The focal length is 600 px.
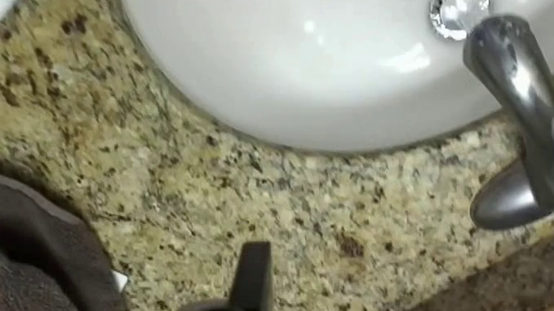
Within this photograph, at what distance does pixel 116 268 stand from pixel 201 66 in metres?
0.201

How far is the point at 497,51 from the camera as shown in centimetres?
35.0

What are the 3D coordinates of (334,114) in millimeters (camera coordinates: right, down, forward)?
(46, -32, 466)

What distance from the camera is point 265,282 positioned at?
13.4 cm

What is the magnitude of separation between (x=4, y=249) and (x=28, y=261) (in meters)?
0.020

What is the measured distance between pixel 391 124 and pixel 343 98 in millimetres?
43

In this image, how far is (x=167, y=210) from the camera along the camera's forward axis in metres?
0.505

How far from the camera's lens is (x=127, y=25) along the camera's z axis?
451mm

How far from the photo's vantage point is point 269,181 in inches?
18.97

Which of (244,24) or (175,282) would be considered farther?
(175,282)

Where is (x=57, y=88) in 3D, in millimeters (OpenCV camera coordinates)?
(-166, -50, 476)

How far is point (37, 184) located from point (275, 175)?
0.198 m

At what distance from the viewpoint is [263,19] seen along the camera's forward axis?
45.4cm

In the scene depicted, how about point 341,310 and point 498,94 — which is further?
point 341,310

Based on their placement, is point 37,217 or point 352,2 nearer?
point 352,2

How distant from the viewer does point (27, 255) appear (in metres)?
0.500

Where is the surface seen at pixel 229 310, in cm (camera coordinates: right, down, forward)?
(-0.9, 3.1, 11.8)

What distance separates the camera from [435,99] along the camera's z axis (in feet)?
1.483

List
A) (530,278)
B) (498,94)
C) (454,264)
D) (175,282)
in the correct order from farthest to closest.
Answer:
(175,282)
(454,264)
(530,278)
(498,94)

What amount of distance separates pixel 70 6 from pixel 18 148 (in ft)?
0.420

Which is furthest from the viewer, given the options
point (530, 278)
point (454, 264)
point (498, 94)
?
point (454, 264)

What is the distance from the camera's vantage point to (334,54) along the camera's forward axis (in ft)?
1.499
